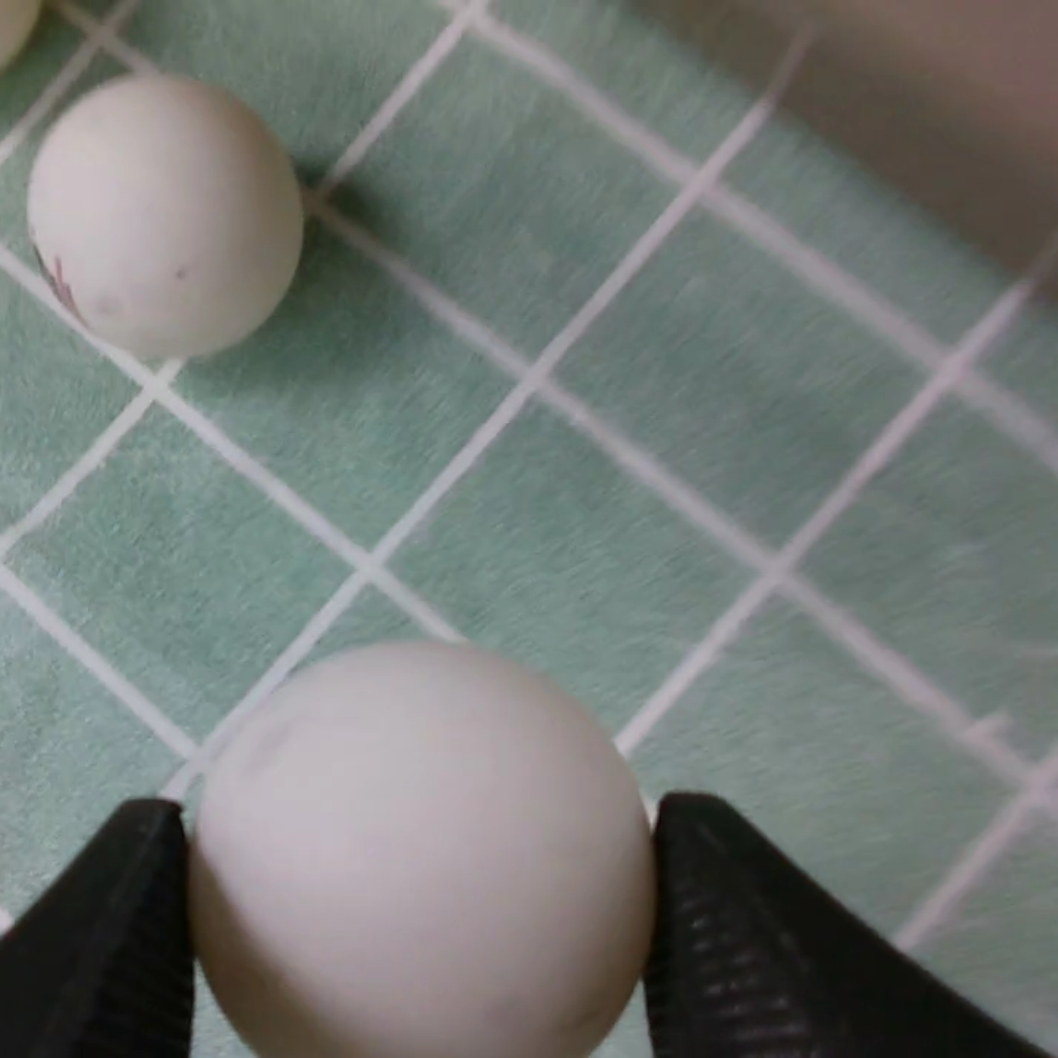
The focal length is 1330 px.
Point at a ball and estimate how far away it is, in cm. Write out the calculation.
Location: (425, 864)
Endpoints: (191, 850), (651, 850)
Span in the image = 651 - 191 = 460 px
Real span: about 3.8 cm
Depth = focal length * real span / span in the image = 1330 * 3.8 / 460 = 11.0 cm
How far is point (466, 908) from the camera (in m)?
0.102
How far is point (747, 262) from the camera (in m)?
0.233
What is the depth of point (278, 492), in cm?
23.6
